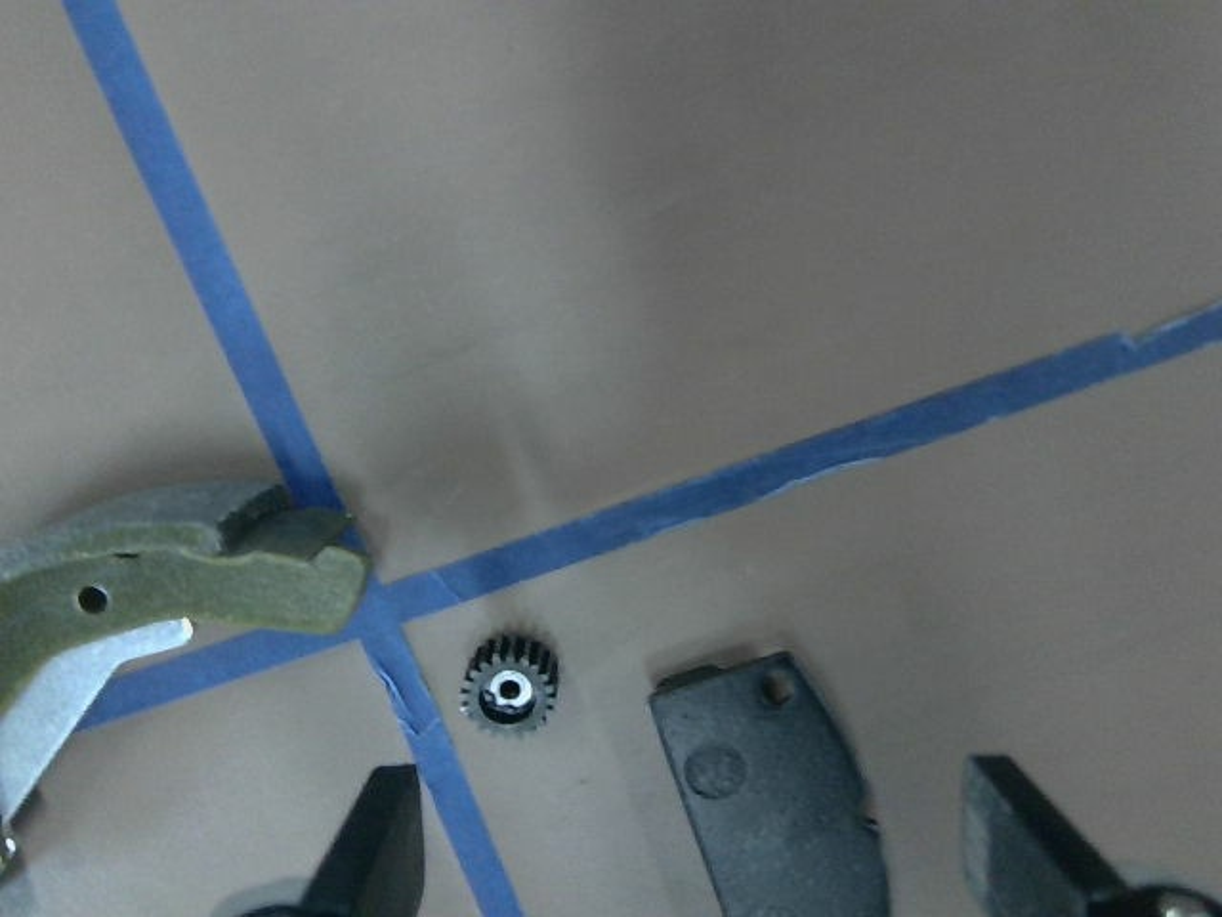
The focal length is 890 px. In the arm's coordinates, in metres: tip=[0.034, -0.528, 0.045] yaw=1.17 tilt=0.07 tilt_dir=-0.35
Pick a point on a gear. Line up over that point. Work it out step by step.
Gear: at (510, 682)
Where the gripper would land: (671, 681)
Offset right in the image: about -0.037 m
Offset up in the image: about -0.002 m
Image right, in the arm's axes = (cos(yaw), sin(yaw)) = (cos(1.17), sin(1.17)) = (0.390, 0.921)
Image up, in the arm's axes = (-sin(yaw), cos(yaw)) = (-0.921, 0.390)
Move = offset right * image right + offset up * image up = -0.037 * (0.390, 0.921) + (-0.002) * (-0.921, 0.390) = (-0.013, -0.035) m
Target = tip + move = (0.034, -0.528) + (-0.013, -0.035) = (0.021, -0.563) m
Length of the move = sqrt((-0.013)^2 + (-0.035)^2) = 0.037 m
Already lined up (within 0.02 m)? 0.037 >= 0.02, so no
